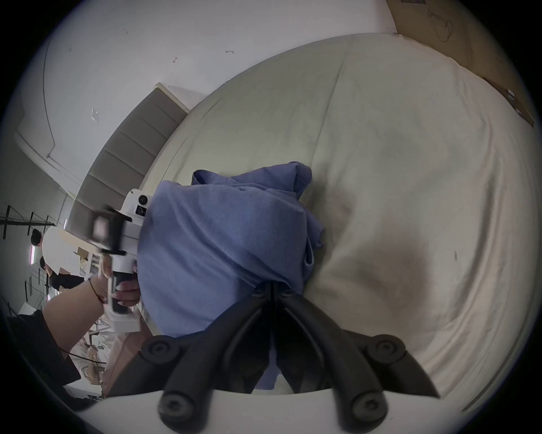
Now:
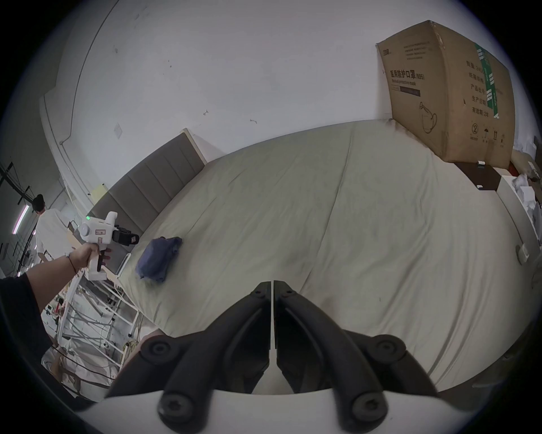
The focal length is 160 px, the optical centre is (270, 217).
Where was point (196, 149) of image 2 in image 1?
[174, 99]
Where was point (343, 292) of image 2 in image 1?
[382, 243]
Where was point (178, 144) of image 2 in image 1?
[153, 101]
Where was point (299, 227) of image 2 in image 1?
[282, 129]
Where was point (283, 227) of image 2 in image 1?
[258, 135]
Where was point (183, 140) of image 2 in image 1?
[158, 94]
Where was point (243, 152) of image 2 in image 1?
[224, 86]
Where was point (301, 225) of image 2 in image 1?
[285, 125]
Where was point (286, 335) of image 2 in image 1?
on the gripper
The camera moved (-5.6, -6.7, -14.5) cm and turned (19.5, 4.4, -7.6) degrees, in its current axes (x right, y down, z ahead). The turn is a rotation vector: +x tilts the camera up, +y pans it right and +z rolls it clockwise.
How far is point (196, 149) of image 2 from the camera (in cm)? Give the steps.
Match in image 1: (174, 99)
Lens distortion: too large to triangulate
Estimated depth ≈ 122.5 cm
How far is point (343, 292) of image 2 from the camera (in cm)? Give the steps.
Match in image 1: (382, 243)
Lens distortion: too large to triangulate
Estimated depth ≈ 22.7 cm
